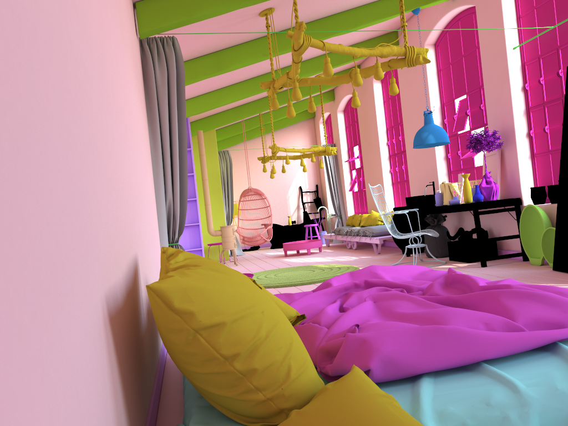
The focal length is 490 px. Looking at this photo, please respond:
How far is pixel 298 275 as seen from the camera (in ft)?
22.4

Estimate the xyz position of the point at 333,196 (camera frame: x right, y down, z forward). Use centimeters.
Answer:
(135, -60, 1338)

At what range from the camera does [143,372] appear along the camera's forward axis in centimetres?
217

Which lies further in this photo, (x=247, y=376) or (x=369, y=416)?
(x=247, y=376)

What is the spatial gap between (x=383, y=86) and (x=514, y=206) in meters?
5.10

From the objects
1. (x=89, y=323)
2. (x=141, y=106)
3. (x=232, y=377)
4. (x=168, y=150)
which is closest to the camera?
(x=89, y=323)

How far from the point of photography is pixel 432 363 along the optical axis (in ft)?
6.16

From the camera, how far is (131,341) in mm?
1883

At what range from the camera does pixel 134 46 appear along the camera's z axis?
395cm

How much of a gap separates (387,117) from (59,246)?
10.2 metres

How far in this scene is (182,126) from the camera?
476cm

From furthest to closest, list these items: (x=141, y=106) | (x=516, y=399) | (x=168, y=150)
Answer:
(x=168, y=150)
(x=141, y=106)
(x=516, y=399)

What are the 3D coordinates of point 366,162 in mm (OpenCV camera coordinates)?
(1922, -1308, 11398)

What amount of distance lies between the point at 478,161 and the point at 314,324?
43.7 ft

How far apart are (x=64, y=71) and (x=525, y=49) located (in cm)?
647

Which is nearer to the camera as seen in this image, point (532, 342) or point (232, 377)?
point (232, 377)

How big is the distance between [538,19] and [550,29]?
0.39m

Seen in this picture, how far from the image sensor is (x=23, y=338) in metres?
0.73

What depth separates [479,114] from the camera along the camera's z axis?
7.36 meters

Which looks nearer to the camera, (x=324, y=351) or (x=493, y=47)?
(x=324, y=351)

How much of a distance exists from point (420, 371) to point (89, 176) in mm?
1361

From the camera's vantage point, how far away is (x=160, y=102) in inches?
184

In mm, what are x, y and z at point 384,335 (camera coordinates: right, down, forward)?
(387, 453, 1901)
